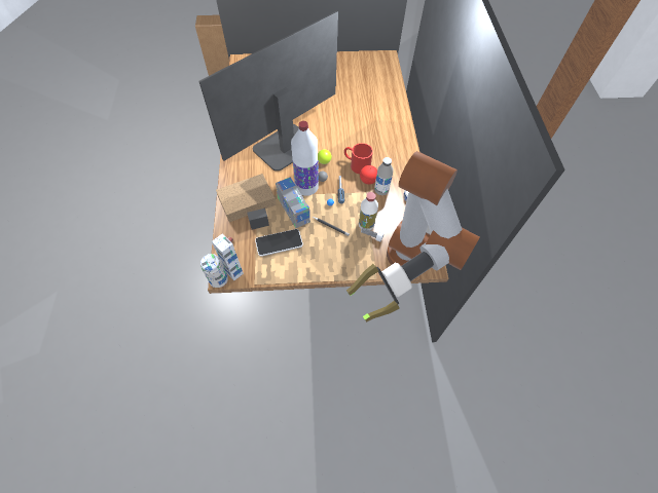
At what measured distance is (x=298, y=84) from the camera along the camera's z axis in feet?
4.89

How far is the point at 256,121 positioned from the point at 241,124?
0.216ft

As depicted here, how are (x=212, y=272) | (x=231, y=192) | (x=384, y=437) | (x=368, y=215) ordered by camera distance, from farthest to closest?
(x=384, y=437), (x=231, y=192), (x=368, y=215), (x=212, y=272)

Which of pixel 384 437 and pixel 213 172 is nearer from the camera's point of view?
pixel 384 437

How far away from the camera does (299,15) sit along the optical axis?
1.84 meters

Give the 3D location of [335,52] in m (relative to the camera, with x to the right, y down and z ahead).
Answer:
(0.024, -0.701, 1.512)

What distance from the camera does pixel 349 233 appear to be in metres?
1.47

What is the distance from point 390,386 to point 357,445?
28.4cm

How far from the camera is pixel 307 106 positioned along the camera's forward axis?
1.60 m

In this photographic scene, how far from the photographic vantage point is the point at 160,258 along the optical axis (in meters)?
2.19

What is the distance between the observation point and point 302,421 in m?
1.79

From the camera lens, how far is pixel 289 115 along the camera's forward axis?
1525 mm

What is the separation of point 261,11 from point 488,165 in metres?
1.23

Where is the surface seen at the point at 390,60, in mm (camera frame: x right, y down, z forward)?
(289, -882, 1976)

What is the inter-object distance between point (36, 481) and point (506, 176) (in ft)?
6.79

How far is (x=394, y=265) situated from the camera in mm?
1053
